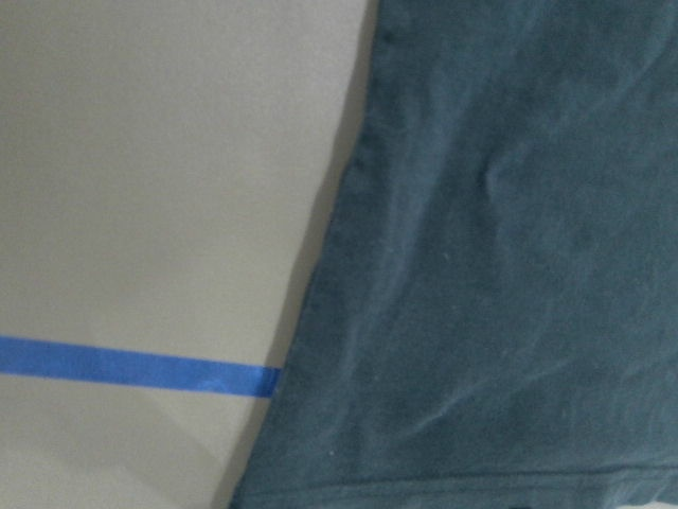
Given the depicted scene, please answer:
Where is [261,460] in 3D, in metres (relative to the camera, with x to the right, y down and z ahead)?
(-0.023, 0.061, 0.147)

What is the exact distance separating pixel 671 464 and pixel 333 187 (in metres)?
0.210

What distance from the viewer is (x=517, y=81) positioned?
0.138 metres

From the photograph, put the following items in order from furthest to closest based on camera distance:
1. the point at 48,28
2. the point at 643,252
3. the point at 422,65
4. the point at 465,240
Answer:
1. the point at 643,252
2. the point at 465,240
3. the point at 422,65
4. the point at 48,28

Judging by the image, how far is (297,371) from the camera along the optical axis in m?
0.142

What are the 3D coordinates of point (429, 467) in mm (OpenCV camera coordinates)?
(31, 73, 171)

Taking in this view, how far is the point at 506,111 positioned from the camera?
14.0cm

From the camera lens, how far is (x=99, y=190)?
0.369ft

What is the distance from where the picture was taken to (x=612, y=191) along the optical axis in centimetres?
16.2

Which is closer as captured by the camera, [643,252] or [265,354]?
[265,354]

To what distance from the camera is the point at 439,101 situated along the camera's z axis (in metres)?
0.131

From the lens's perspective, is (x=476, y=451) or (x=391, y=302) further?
(x=476, y=451)

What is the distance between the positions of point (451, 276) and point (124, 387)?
3.82 inches

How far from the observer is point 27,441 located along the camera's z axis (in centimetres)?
12.3

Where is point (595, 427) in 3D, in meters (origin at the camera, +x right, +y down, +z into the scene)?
(0.102, 0.068, 0.196)

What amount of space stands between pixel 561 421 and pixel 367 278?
108 mm

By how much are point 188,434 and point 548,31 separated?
15.0 cm

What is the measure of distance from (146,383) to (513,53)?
5.22 inches

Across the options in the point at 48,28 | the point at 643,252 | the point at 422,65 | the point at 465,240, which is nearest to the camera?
the point at 48,28

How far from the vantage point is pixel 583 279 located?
16.9 centimetres

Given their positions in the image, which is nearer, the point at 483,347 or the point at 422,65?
the point at 422,65

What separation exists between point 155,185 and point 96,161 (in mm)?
13

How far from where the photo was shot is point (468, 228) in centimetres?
14.8
